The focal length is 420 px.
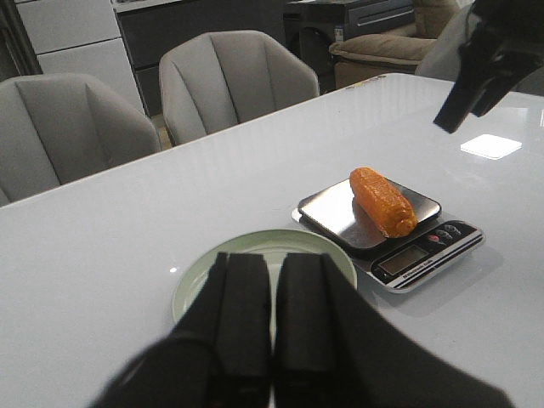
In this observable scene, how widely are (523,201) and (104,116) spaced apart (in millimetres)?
939

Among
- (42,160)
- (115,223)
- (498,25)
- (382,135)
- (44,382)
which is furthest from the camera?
(42,160)

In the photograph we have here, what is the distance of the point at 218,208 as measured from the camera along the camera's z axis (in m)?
0.658

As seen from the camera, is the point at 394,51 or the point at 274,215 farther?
the point at 394,51

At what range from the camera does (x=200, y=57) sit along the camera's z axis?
4.050 feet

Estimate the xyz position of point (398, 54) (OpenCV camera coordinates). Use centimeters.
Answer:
(51.0, -53.0, 170.4)

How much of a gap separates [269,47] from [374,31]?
1046 millimetres

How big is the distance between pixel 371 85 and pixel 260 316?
108.5 centimetres

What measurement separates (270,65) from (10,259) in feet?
2.922

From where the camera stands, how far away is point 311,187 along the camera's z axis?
2.203 feet

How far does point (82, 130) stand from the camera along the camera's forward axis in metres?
1.075

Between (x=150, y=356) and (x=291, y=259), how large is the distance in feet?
0.161

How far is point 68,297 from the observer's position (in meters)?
0.524

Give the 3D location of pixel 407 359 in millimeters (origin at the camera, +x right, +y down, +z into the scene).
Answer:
(22, 28, 69)

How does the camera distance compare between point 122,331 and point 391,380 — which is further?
point 122,331

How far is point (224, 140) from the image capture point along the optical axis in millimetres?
914

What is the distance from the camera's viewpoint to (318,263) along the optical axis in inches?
4.29

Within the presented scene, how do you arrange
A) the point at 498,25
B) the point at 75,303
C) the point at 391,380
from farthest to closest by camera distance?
the point at 75,303, the point at 498,25, the point at 391,380

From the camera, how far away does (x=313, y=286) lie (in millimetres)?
98

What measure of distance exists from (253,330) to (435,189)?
582 mm

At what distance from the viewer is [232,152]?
0.847 metres

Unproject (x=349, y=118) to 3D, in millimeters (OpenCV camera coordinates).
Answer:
(169, -146, 915)

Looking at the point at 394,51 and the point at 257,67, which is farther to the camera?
the point at 394,51
